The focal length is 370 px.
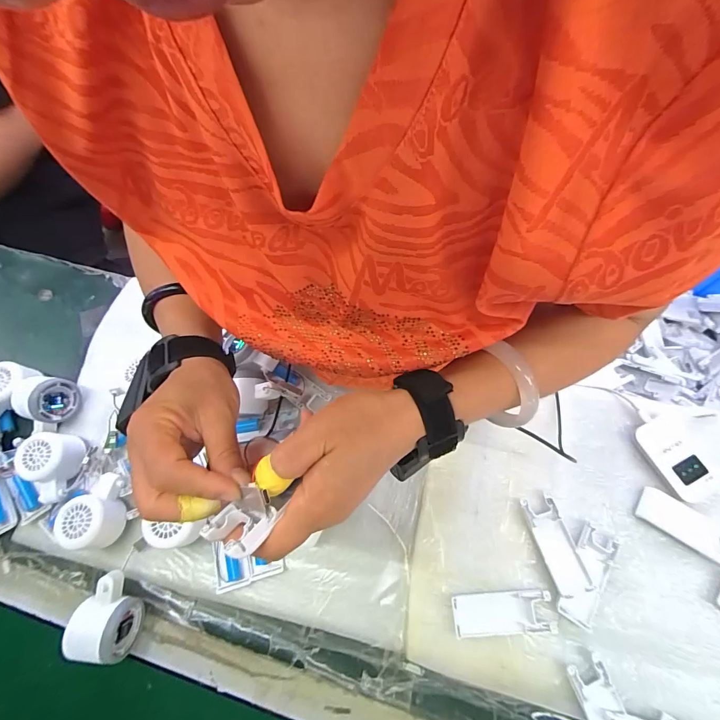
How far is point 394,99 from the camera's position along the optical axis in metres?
0.139

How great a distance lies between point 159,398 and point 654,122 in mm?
282

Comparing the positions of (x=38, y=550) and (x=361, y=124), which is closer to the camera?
(x=361, y=124)

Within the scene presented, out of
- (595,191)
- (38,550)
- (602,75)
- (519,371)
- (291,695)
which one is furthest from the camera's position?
(38,550)

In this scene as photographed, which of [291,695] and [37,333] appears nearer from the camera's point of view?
[291,695]

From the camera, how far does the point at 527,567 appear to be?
1.389 ft

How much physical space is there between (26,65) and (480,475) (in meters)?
0.505

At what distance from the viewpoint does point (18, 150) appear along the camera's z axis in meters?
0.853

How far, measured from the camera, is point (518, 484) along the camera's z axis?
45.7cm

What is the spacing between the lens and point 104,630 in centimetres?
38.6

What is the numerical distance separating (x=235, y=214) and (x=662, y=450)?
53.8cm

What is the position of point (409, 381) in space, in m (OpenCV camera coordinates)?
(0.033, 0.014, 0.251)

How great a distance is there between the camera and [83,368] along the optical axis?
53.3 cm

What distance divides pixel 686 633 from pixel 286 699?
0.439 metres

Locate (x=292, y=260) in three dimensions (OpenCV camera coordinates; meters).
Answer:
(-0.041, -0.061, 0.228)

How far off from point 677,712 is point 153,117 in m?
0.670

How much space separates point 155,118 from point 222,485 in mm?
202

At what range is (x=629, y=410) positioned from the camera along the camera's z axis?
48.1 centimetres

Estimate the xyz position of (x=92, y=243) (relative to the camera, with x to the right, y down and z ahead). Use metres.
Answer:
(-0.688, -0.300, 0.967)

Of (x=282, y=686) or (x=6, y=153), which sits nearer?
(x=282, y=686)

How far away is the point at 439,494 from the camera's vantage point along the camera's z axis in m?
0.460

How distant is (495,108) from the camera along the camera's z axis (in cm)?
14.1

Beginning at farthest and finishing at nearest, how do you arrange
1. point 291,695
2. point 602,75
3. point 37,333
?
1. point 37,333
2. point 291,695
3. point 602,75
